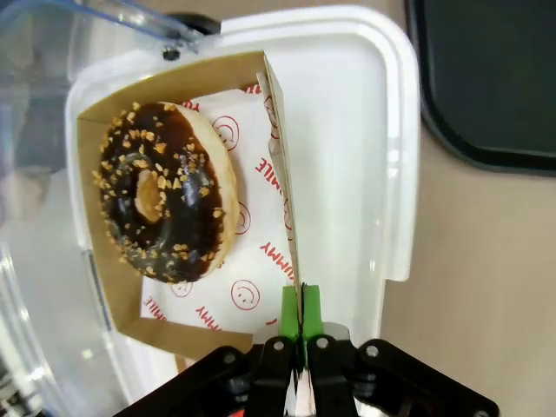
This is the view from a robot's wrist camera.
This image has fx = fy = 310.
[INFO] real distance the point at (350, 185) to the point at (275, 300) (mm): 94
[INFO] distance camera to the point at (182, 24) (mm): 153
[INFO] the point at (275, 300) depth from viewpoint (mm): 193
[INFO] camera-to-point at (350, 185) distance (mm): 217
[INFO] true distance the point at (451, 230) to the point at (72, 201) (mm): 350
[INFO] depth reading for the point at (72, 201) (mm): 274
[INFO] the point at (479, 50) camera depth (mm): 170
